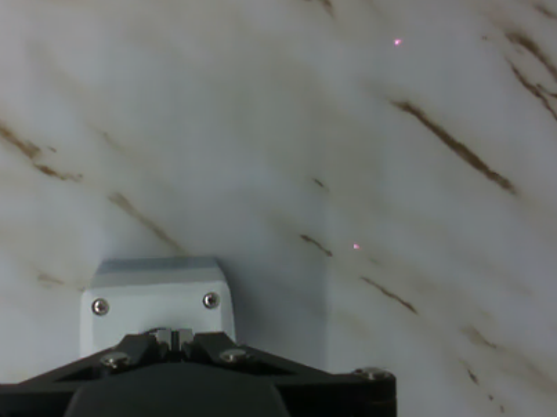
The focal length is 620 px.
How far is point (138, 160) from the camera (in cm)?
35.3
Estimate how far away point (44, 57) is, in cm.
34.9
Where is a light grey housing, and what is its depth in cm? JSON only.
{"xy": [154, 298], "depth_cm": 28.6}
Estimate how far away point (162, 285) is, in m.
0.29
